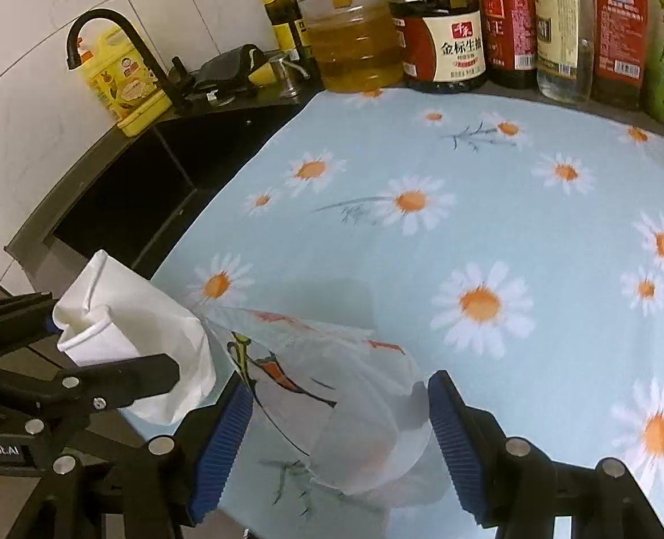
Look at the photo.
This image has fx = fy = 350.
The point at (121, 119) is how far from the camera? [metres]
About 0.571 metres from the camera.
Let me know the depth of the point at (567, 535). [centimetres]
The point at (567, 535) sits about 9.8 centimetres away.
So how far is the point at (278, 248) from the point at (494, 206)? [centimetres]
I get 16.1 centimetres.
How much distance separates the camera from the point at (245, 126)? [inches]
It's roughly 19.8 inches from the lens.
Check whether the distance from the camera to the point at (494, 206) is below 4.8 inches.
No.
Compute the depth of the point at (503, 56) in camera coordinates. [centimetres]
I'd estimate 30.0 centimetres.
